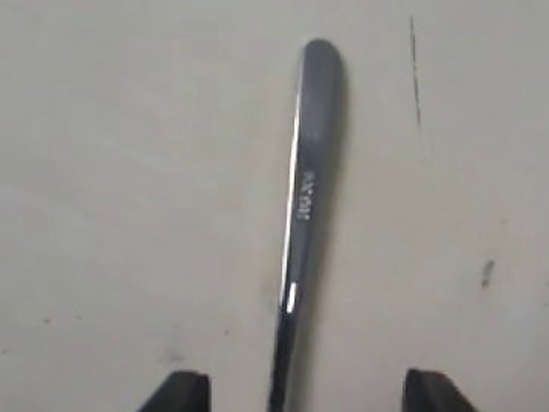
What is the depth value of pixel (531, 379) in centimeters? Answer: From where the picture was taken, pixel (531, 379) is about 20.0 cm away.
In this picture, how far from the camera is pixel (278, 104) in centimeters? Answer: Pixel (278, 104) has a depth from the camera of 19.3 cm.
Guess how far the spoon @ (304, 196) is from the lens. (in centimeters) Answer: The camera's distance to the spoon @ (304, 196) comes out to 19.2 cm.
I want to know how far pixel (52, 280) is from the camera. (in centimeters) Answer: The camera is separated from pixel (52, 280) by 18.0 cm.
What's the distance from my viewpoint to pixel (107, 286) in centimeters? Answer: From where the picture was taken, pixel (107, 286) is about 18.2 cm away.
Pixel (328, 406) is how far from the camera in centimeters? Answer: Pixel (328, 406) lies at roughly 19.0 cm from the camera.
